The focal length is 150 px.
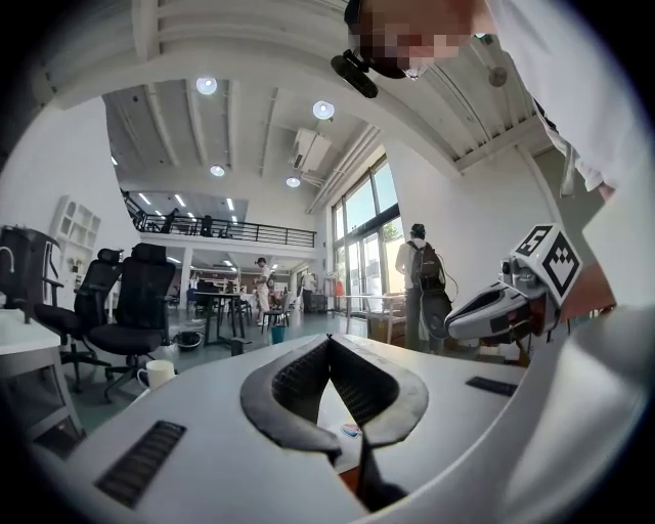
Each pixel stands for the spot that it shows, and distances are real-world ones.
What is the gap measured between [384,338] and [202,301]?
18.632ft

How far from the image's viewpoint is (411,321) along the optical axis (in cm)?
150.2

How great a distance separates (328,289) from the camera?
573.4 cm

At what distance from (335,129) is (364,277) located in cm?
503.6

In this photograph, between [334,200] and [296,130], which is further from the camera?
[334,200]

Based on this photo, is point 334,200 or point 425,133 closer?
point 425,133

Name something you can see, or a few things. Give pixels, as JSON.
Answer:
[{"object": "white mug", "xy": [158, 374]}]

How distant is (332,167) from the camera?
5.709 meters

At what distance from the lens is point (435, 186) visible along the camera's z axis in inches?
90.67

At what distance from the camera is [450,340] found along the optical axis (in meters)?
1.682

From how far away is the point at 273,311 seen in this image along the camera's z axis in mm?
2946

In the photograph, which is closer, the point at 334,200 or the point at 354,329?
the point at 354,329

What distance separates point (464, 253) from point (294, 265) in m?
6.387

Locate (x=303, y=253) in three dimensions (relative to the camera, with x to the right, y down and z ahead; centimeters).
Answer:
(-104.0, -26.8, 684.2)

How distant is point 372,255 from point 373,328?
2329 millimetres

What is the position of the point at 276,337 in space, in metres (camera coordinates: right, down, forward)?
(-0.764, 1.197, 2.165)

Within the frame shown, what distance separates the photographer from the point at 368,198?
4.694m

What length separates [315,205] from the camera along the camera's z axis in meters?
6.785
